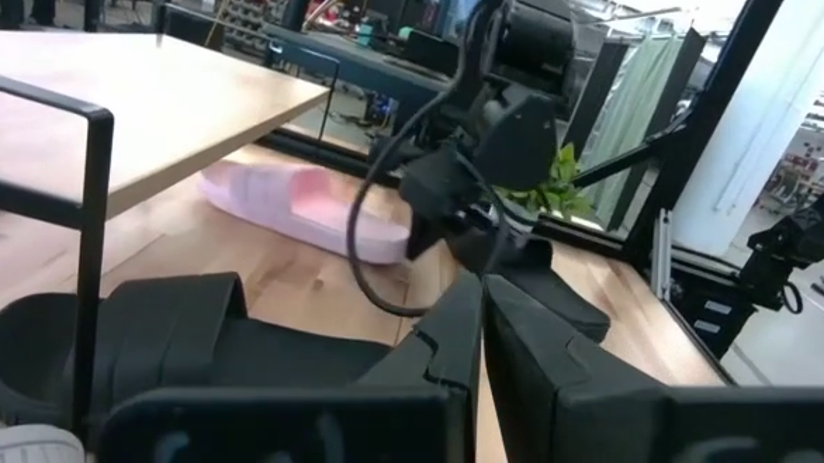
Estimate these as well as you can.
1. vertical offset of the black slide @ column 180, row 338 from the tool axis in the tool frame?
95 mm down
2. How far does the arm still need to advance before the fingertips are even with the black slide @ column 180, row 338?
116 mm
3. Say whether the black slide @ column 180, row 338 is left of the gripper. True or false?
true
